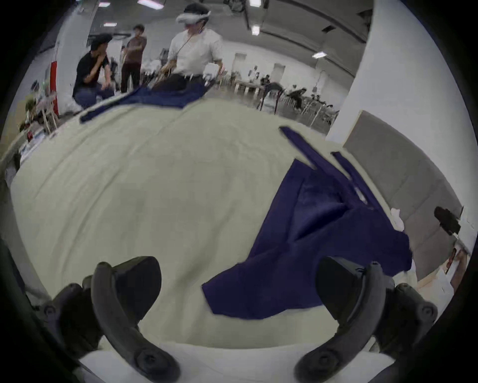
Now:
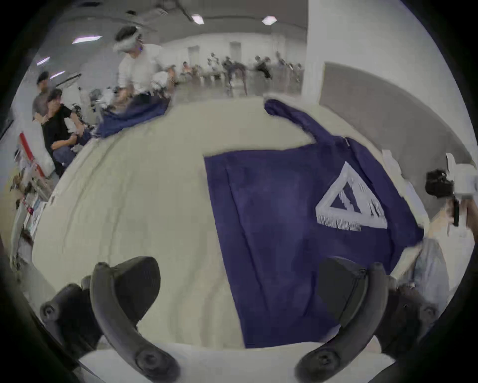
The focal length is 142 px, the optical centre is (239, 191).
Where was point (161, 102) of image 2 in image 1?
[197, 89]
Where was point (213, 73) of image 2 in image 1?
[249, 85]
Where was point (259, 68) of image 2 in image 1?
[292, 95]
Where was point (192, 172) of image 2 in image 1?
[215, 164]
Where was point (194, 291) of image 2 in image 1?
[183, 301]
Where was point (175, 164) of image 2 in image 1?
[198, 149]
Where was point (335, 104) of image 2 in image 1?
[359, 153]
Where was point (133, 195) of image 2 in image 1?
[141, 162]
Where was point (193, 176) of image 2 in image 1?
[215, 168]
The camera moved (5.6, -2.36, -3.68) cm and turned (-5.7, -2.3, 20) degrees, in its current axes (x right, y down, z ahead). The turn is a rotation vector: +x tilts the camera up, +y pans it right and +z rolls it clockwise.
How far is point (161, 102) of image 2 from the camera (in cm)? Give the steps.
In image 1: (197, 89)
Lens distortion: too large to triangulate
Depth by eye ≈ 85.7 cm
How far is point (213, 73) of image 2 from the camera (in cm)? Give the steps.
In image 1: (249, 85)
Lens distortion: too large to triangulate
Depth by eye ≈ 546.1 cm
